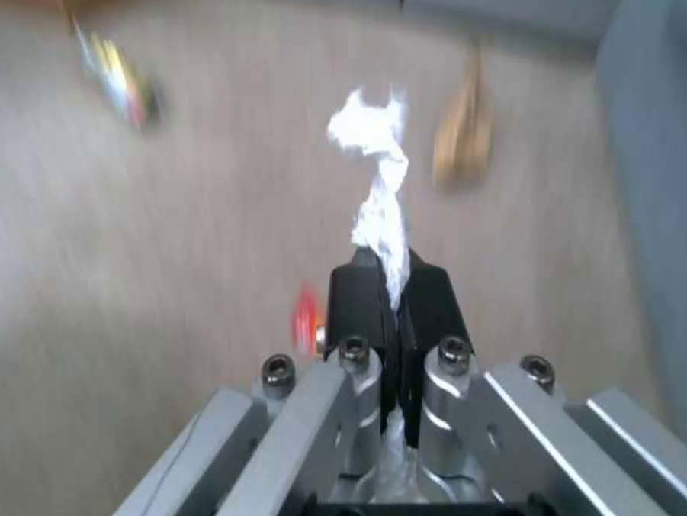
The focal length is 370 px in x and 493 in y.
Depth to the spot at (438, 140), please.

About 600 millimetres.

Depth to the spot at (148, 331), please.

About 405 millimetres.

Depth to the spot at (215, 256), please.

About 470 millimetres.

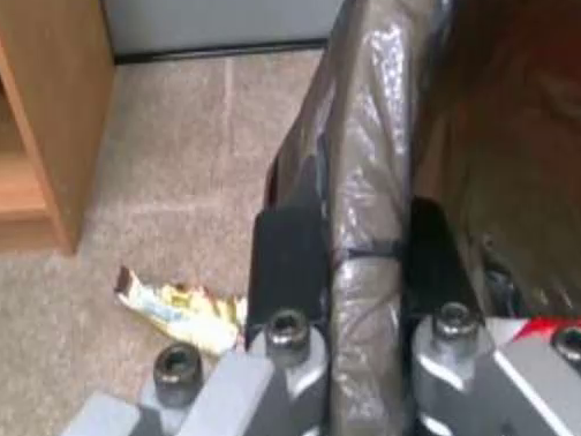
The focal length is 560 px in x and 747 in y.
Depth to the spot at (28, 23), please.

About 650 millimetres.

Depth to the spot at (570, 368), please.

About 85 millimetres.

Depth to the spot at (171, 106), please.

About 938 millimetres.

